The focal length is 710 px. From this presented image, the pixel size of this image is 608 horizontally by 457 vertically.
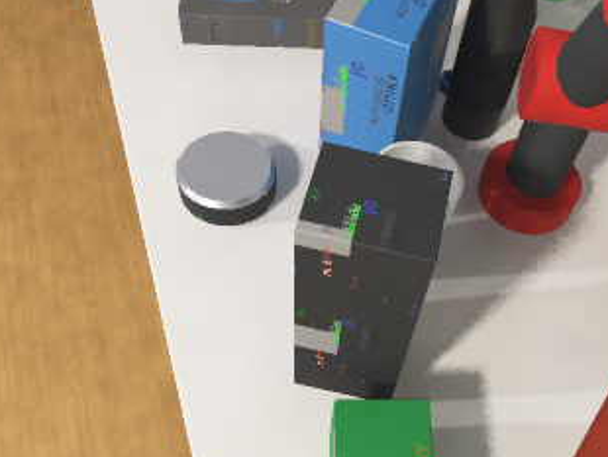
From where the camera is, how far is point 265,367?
0.566 meters

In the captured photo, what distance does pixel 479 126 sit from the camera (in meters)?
0.687

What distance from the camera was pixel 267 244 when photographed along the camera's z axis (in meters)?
0.631

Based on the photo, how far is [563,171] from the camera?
0.595 m

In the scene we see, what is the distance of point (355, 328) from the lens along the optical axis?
1.493 ft

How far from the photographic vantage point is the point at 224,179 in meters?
0.626

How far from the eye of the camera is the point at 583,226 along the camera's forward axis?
2.125ft
